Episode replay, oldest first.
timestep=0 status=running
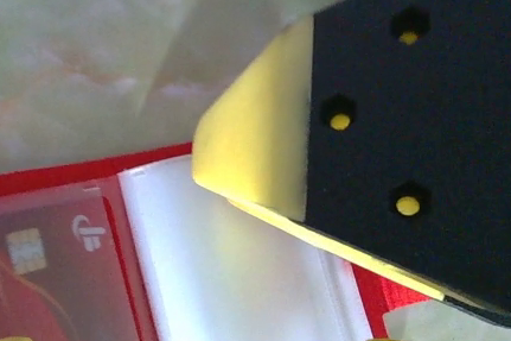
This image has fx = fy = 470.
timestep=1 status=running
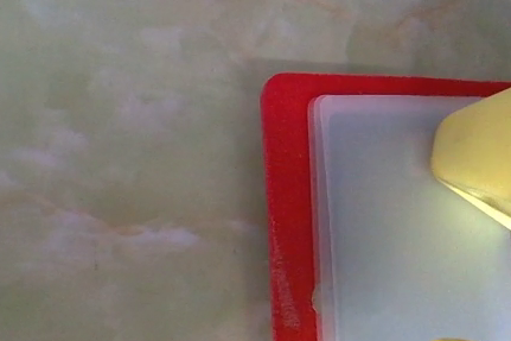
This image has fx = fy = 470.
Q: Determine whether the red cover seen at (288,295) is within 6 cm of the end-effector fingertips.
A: yes
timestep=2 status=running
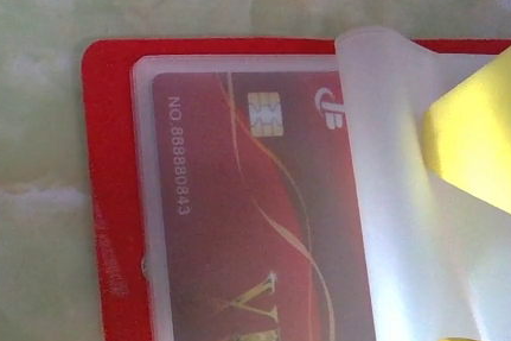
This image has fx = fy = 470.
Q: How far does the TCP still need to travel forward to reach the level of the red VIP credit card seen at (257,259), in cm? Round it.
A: 2 cm
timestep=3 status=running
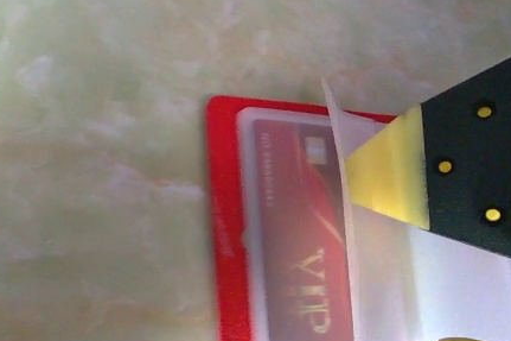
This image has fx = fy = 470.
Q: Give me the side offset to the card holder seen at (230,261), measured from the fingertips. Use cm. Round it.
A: 1 cm right
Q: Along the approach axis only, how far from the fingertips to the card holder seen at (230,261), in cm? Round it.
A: 6 cm
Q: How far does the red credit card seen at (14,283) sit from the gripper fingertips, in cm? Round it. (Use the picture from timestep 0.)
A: 5 cm
